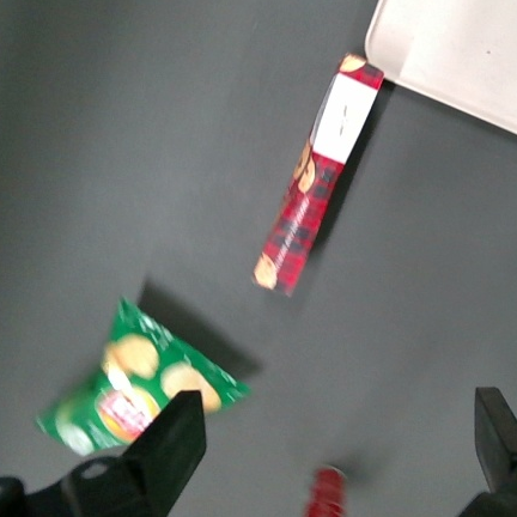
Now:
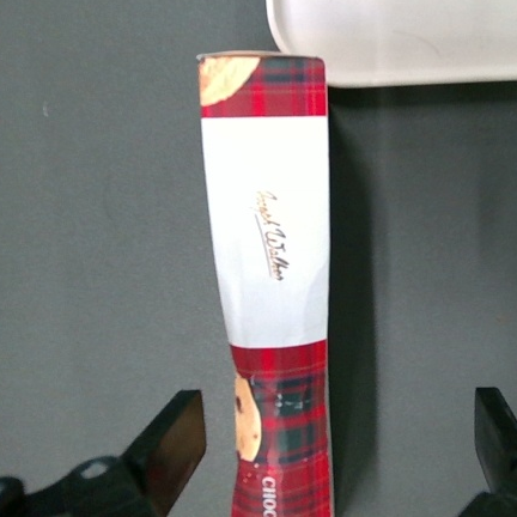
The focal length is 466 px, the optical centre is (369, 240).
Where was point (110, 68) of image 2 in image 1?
[290, 22]
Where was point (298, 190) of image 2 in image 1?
[358, 110]
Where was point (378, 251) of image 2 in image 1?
[367, 151]
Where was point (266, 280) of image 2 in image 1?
[335, 134]
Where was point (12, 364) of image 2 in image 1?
[186, 129]
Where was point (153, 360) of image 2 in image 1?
[249, 155]
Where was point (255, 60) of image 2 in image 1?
[363, 63]
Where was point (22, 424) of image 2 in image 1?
[178, 157]
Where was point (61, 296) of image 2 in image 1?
[222, 108]
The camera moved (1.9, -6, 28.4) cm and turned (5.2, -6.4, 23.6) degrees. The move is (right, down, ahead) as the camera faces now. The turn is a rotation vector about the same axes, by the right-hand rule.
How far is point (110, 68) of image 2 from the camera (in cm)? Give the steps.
Match in image 1: (290, 22)
Lens distortion: small
With the camera's turn undone = (290, 22) rotated by (-5.2, 6.4, -23.6) degrees = (275, 111)
Shift in x = 275 - 110 = 165 px
Pixels from centre = 275 - 369 = -94 px
Depth = (focal length × move right - pixels from centre × move ahead) / shift = (466 × 1.9 - (-94) × 28.4) / 165 = (885.4 - (-2669.6)) / 165 = 3555 / 165 = 21.5 cm
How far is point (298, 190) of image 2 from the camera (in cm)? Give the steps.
Match in image 1: (358, 110)
Lens distortion: small
With the camera's turn undone = (358, 110) rotated by (-5.2, 6.4, -23.6) degrees = (367, 158)
Shift in x = 367 - 298 = 69 px
Pixels from centre = 367 - 369 = -2 px
Depth = (focal length × move right - pixels from centre × move ahead) / shift = (466 × 1.9 - (-2) × 28.4) / 69 = (885.4 - (-56.8)) / 69 = 942.2 / 69 = 13.7 cm
